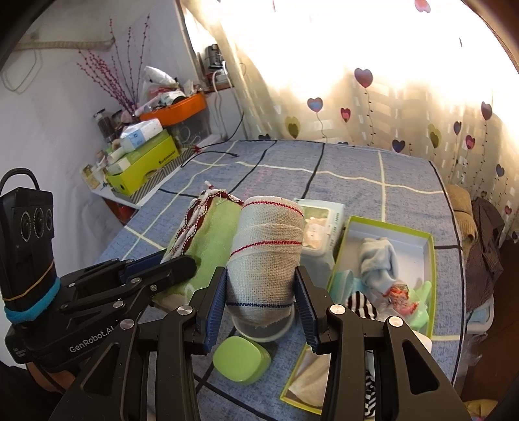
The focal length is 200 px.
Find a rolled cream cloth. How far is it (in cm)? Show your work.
Pixel: (266, 246)
Edges: (226, 263), (294, 272)
Span in pixels = √((294 - 226)² + (272 - 263)²) = 69 px
Real span ≈ 4.0 cm
Depth = focal length · real span / span in pixels = 200 · 4.0 / 69 = 11.6 cm
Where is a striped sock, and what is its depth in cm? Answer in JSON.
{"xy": [362, 306], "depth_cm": 18.4}
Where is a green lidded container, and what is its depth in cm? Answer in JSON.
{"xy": [242, 359], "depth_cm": 16.7}
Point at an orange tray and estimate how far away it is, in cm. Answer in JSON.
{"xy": [182, 110], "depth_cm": 63.4}
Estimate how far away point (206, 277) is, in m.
0.137
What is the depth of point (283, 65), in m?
0.468
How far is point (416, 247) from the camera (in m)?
0.256
